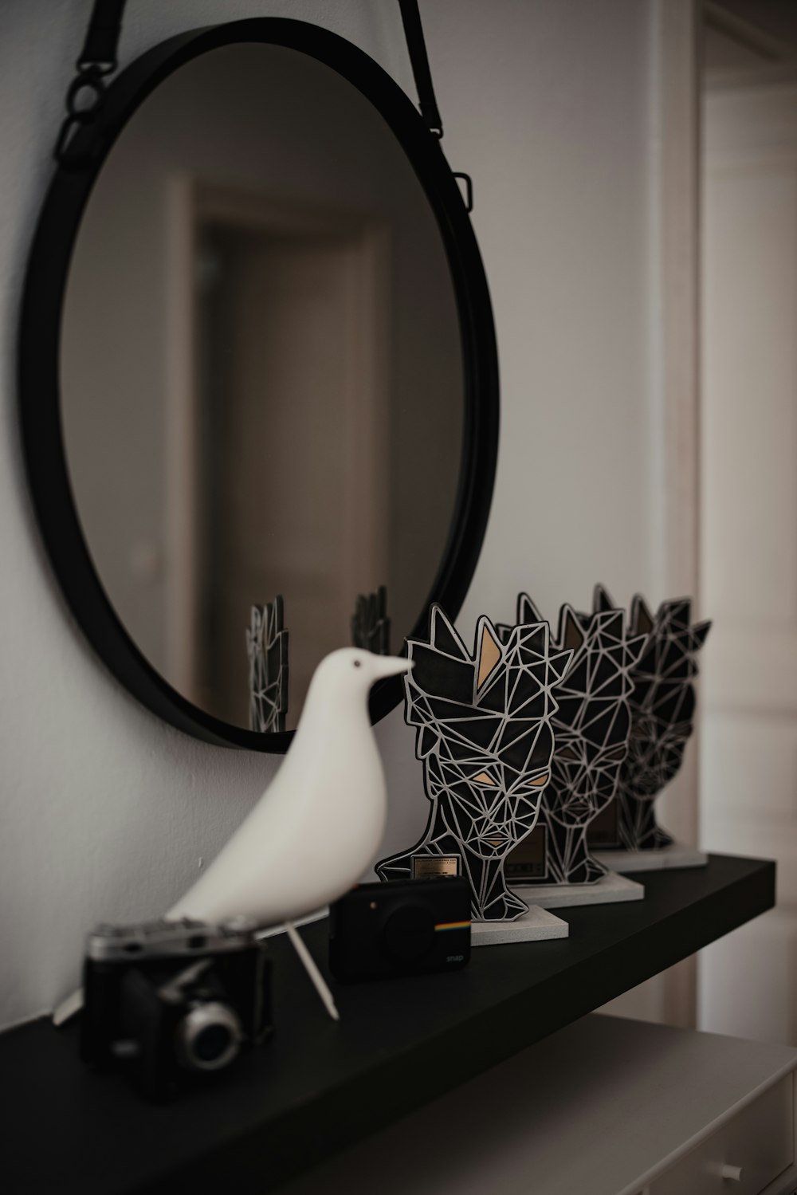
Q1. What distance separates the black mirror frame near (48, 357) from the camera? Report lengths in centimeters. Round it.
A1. 104 cm

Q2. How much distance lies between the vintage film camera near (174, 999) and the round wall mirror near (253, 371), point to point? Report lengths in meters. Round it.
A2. 0.44 m

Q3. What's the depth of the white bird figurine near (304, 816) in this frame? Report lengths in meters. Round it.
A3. 1.02 m

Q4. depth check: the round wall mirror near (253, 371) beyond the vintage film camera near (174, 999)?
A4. yes

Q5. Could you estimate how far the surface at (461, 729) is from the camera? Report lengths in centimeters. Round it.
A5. 120 cm

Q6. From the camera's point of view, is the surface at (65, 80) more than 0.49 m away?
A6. yes

